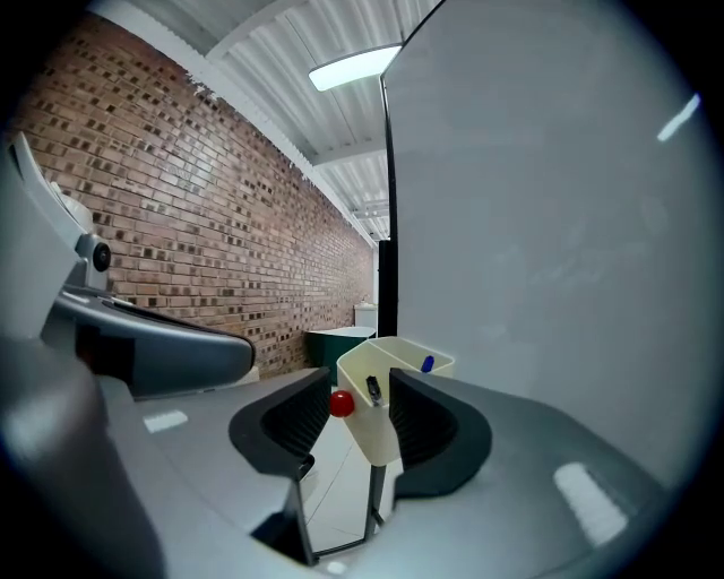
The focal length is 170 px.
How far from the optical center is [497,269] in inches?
5.55

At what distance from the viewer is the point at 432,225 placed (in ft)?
0.693

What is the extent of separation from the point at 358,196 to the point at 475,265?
11.517 feet

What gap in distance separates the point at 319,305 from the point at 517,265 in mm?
2200

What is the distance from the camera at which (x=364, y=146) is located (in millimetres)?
1833

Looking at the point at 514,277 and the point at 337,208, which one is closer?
the point at 514,277

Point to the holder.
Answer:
(399,365)

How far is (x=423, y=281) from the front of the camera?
0.743ft

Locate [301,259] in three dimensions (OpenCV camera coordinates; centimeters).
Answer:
(-67.6, -29.9, 183.9)

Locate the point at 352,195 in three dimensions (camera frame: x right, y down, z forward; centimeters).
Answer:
(-18.7, -180.2, 313.4)

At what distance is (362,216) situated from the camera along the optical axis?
140.27 inches

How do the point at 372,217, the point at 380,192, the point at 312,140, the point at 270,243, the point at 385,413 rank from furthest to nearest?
the point at 372,217
the point at 380,192
the point at 312,140
the point at 270,243
the point at 385,413

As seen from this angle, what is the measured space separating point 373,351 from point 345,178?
121.35 inches

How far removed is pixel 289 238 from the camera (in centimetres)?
163.8

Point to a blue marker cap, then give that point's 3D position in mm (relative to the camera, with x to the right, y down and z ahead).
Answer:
(425, 365), at (58, 72, 141)

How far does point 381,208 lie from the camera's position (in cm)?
340.3

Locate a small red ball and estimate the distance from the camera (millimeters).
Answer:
(341, 404), 159 millimeters

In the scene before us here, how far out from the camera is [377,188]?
293.6cm

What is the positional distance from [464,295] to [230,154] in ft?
5.390

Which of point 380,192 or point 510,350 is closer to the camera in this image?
point 510,350
